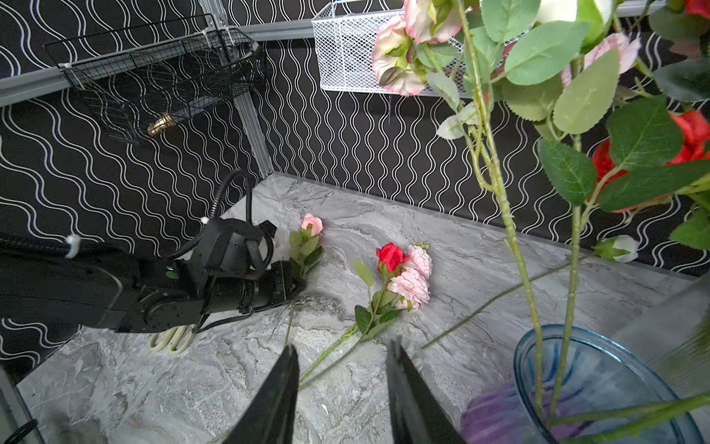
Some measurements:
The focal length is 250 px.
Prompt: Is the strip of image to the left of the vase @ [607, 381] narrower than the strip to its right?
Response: No

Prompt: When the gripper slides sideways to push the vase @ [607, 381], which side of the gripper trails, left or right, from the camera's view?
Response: Left

